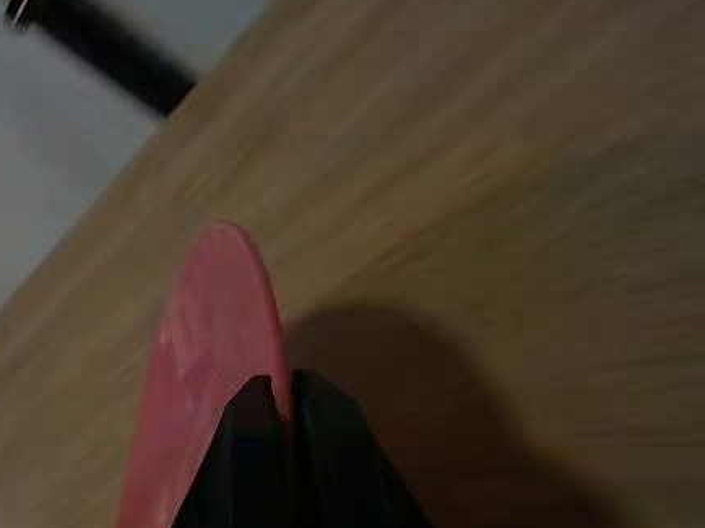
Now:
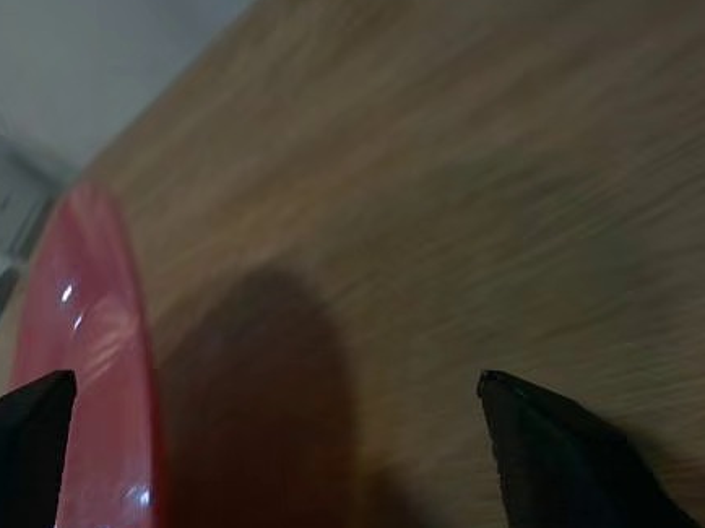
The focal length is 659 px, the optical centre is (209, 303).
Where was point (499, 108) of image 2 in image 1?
[368, 200]
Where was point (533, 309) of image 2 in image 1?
[422, 338]
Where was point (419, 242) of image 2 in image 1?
[330, 309]
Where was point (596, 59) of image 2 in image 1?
[428, 159]
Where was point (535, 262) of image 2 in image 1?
[416, 305]
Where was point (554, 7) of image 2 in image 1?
[392, 125]
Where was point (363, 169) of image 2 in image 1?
[273, 262]
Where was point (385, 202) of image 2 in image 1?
[297, 283]
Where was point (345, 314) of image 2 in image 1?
hidden
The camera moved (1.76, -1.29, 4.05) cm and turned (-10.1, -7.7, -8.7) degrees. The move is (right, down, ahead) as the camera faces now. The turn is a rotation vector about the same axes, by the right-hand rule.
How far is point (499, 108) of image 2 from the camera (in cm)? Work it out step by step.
Match in image 1: (368, 200)
Lens distortion: small
Without the rotation = (368, 200) rotated by (10.1, 7.7, 8.7) degrees = (499, 104)
Shift in y = 104 - 108 = -4 px, too small to triangulate
Estimated depth ≈ 19.2 cm
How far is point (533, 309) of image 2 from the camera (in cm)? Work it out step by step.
Match in image 1: (422, 338)
Lens distortion: small
Without the rotation = (422, 338) rotated by (10.1, 7.7, 8.7) degrees = (526, 261)
Shift in y = 261 - 309 = -48 px
Pixels from centre = 261 - 303 = -42 px
Depth = (focal length · move down - pixels from centre · move ahead) / shift = (659 · (-1.29) - (-42) · 4.05) / (-48) = (-850.11 - (-170.1)) / (-48) = -680.01 / (-48) = 14.2 cm
